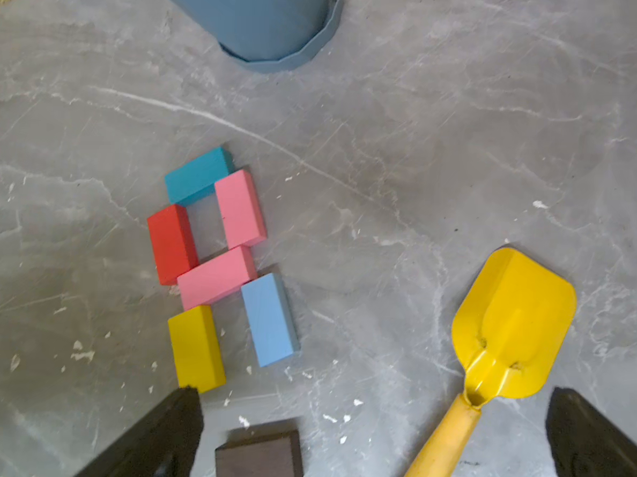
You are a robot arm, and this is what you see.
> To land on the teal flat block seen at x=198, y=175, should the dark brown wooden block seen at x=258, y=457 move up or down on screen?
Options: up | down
up
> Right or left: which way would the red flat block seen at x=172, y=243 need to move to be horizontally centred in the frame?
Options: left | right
right
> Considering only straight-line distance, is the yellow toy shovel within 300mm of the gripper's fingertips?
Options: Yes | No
Yes
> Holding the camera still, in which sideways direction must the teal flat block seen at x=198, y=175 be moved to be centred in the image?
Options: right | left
right
